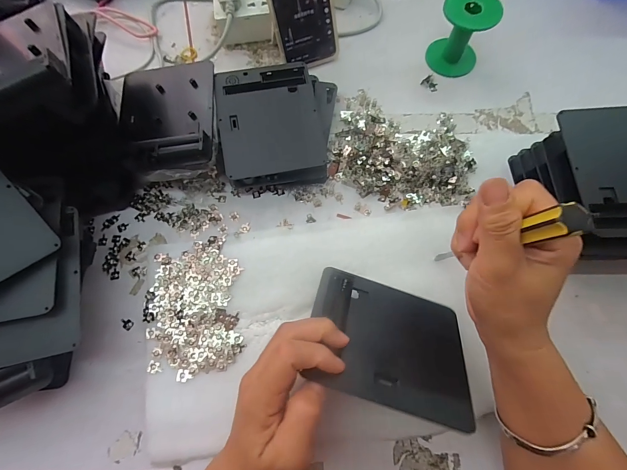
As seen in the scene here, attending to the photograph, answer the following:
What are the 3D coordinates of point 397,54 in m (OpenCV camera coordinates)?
(0.122, -0.263, 0.433)

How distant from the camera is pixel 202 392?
286mm

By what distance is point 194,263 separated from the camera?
32.4 centimetres

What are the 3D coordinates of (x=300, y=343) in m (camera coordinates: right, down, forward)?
(-0.009, 0.076, 0.209)

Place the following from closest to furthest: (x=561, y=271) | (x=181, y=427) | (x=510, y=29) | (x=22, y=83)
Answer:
(x=561, y=271) < (x=22, y=83) < (x=181, y=427) < (x=510, y=29)

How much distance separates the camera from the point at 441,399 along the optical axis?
0.225 meters

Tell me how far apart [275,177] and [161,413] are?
0.259 meters

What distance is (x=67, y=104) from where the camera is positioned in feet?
0.822

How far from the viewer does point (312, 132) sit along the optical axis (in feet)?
1.163

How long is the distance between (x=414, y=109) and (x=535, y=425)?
35.7 cm

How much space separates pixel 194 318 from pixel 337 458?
18.9 centimetres

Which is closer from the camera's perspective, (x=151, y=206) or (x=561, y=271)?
(x=561, y=271)

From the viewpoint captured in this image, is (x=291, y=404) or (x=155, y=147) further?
(x=155, y=147)

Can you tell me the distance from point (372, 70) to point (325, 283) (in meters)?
0.322

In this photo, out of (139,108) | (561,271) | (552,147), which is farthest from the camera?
(139,108)

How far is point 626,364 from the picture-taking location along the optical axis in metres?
0.294

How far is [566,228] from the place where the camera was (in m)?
0.156

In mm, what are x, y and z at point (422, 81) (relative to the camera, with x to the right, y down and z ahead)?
(149, -211, 409)

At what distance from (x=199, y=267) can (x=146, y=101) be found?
0.210 meters

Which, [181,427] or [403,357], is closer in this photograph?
[403,357]

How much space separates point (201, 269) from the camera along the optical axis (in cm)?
32.2

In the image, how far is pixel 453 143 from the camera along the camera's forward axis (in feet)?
1.228

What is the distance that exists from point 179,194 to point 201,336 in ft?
0.556
